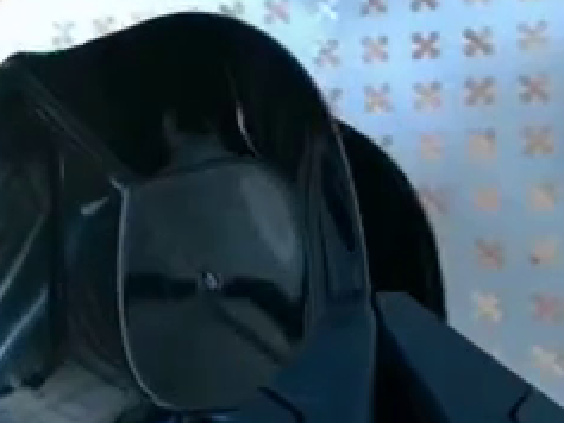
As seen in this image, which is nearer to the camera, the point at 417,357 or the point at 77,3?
the point at 417,357

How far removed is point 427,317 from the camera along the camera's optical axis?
0.314 feet

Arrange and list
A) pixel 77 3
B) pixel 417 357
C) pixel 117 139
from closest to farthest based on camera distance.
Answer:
pixel 417 357 → pixel 117 139 → pixel 77 3

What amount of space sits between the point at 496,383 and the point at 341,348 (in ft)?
0.057

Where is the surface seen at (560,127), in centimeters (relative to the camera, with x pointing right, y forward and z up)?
(5.8, 15.7, 1.7)

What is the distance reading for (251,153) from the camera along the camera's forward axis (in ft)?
0.475

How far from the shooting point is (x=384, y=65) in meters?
0.169

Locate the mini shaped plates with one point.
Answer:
[174, 283]

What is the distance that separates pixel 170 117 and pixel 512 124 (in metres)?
0.071

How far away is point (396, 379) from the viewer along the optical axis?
0.280 feet

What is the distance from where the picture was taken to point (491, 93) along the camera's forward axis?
0.162 meters

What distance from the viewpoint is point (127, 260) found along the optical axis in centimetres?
14.8

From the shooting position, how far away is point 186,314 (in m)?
0.143

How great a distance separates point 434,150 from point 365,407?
0.330 feet

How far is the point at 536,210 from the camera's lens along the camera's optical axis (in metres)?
0.157

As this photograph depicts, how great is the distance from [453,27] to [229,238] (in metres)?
0.068

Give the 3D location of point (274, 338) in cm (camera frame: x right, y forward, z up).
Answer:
(-0.1, 13.6, -2.2)
